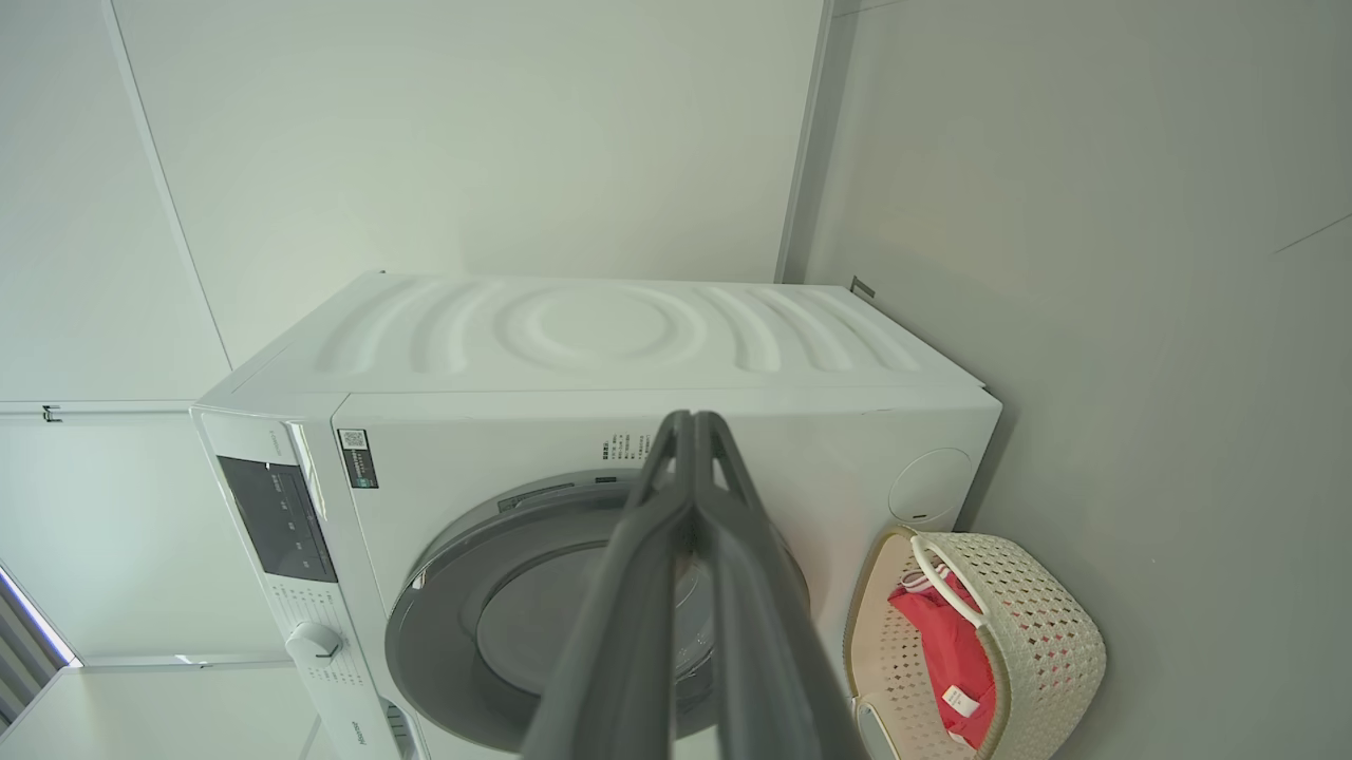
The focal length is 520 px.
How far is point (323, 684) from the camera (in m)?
0.642
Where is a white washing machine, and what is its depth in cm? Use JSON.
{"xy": [429, 431], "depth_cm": 48.5}
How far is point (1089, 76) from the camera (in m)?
0.485
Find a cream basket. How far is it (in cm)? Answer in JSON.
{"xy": [1039, 637], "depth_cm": 43.6}
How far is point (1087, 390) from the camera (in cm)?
51.2
